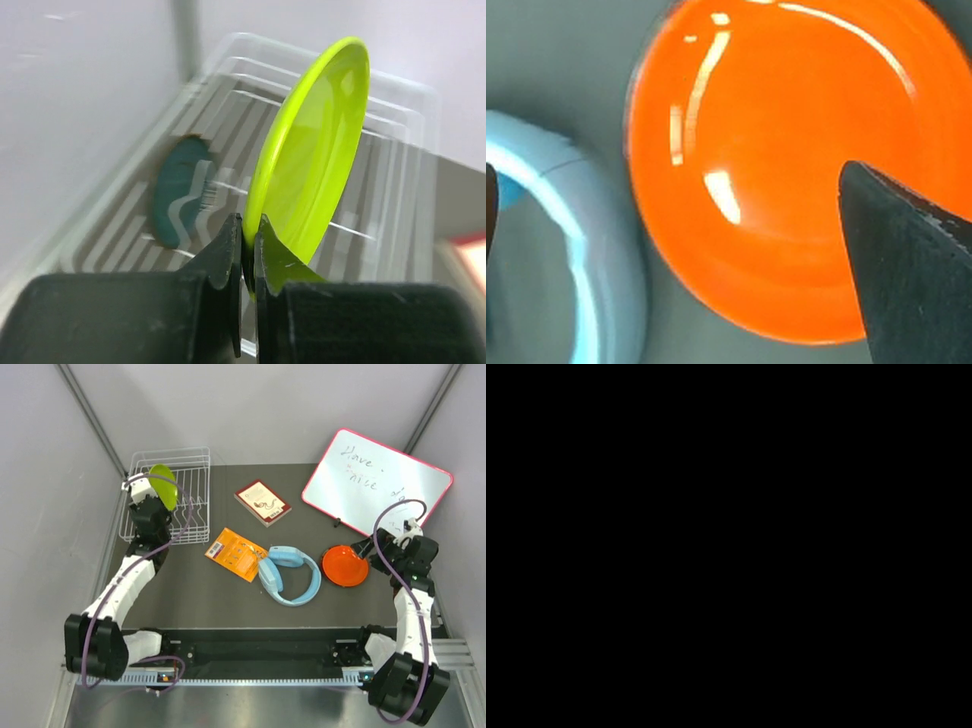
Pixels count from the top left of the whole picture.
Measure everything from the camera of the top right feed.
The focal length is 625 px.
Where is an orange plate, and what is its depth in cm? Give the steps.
Location: (810, 140)
Edges: (670, 267), (932, 12)
Apparent size = sqrt((932 - 670)**2 + (267 - 12)**2) = 366 px
Physical size ~ 15.0 cm
Depth = focal length * physical size / apparent size = 625 * 15.0 / 366 = 25.6 cm
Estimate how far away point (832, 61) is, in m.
0.246
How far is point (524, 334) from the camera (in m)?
0.364
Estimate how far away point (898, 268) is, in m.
0.112
